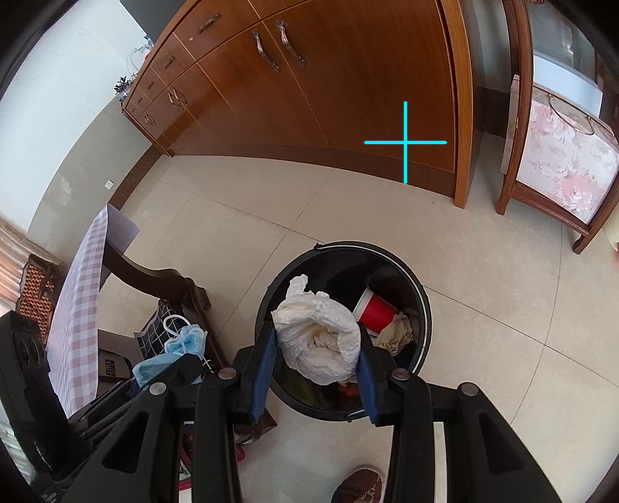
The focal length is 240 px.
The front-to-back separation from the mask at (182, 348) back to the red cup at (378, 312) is 23.1 cm.
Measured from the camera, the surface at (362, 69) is 35.4 cm away.
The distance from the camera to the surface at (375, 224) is 61.9 cm.
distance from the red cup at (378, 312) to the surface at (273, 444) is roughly 41.6 cm
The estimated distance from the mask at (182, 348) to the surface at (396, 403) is 15.3 cm.
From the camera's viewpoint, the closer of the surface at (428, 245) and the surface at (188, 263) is the surface at (428, 245).
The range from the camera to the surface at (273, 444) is 45.6 cm.
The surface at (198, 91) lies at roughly 68.6 cm from the camera.
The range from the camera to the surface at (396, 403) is 6.4 cm.
